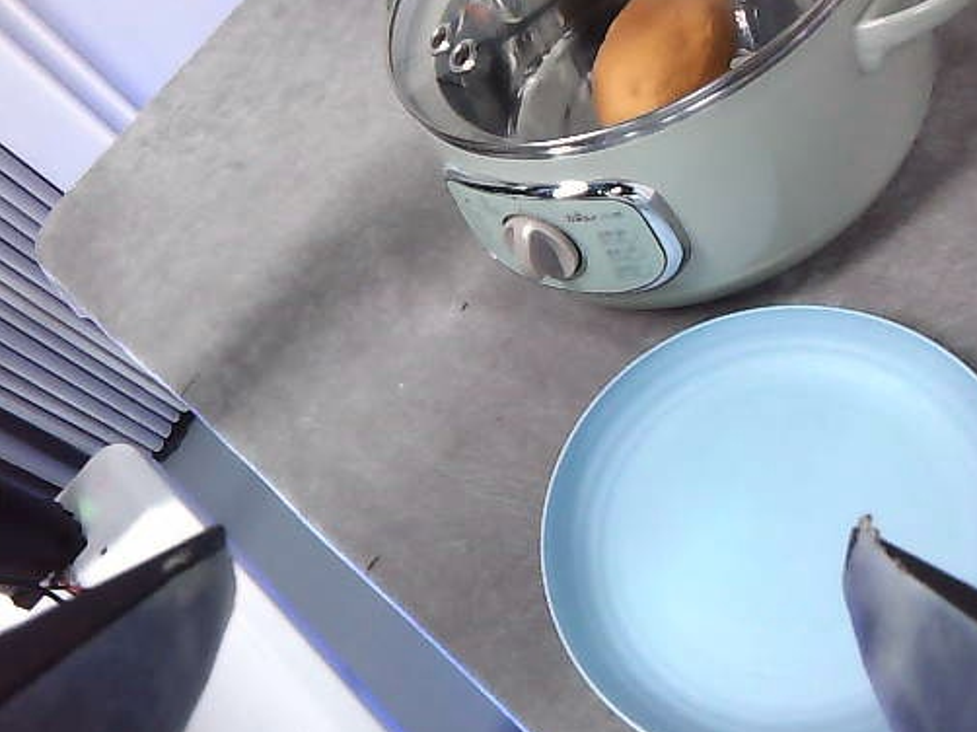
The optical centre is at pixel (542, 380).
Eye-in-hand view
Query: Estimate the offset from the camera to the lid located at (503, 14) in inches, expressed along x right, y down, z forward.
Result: (-0.8, -7.6, 18.2)
